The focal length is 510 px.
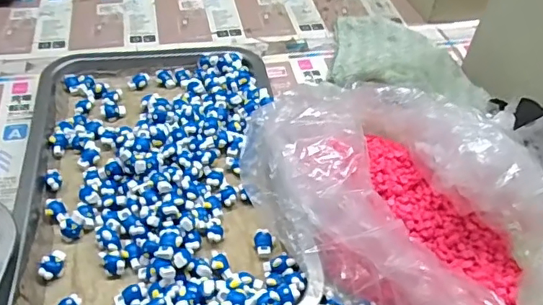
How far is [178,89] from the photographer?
50.7 centimetres

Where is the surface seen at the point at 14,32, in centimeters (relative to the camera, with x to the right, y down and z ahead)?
(-28.1, -13.1, 55.8)

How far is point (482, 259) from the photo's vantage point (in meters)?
0.37

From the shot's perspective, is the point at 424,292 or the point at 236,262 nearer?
the point at 424,292

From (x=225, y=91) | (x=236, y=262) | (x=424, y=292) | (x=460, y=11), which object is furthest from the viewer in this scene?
(x=460, y=11)

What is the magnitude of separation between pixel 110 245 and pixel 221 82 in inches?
7.98

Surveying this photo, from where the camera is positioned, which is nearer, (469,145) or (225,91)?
(469,145)

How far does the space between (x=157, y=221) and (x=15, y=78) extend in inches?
9.88

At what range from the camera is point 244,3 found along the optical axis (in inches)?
25.11

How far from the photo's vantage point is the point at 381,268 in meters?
0.32

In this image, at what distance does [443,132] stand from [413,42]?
7.74 inches

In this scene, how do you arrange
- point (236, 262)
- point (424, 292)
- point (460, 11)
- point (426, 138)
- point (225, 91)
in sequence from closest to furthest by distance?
point (424, 292), point (236, 262), point (426, 138), point (225, 91), point (460, 11)

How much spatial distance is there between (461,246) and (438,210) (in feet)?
0.10

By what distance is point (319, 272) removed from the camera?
0.34m

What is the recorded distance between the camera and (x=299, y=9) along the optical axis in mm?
634

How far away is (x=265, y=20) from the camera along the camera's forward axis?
61.3 centimetres

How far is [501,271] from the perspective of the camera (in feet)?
1.19

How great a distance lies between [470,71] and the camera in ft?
1.79

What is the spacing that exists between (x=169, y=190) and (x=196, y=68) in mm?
176

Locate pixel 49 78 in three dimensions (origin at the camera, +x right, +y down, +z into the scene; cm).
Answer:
(-21.0, -7.0, 48.1)

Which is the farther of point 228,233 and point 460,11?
point 460,11

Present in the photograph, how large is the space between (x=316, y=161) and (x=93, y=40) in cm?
34.8

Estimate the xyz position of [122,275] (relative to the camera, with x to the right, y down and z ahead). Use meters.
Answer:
(-0.104, 0.085, 0.351)
